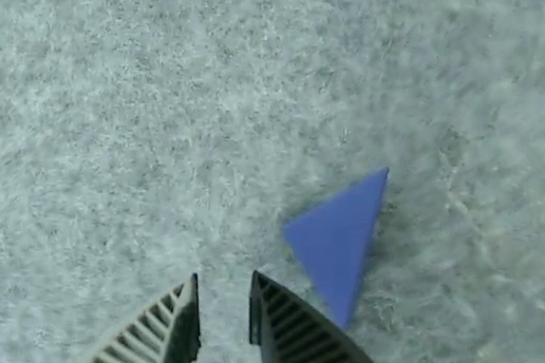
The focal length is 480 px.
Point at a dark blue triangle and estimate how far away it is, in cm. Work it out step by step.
Position in the image: (339, 240)
Edge pixels: (283, 229), (369, 250)
Span in pixels = √((369 - 283)² + (250 - 229)²) = 89 px
Physical span ≈ 3.4 cm
Depth = focal length · physical span / span in pixels = 480 · 3.4 / 89 = 18.3 cm
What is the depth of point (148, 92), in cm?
20.3
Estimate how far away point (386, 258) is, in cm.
19.4
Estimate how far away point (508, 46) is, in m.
0.204
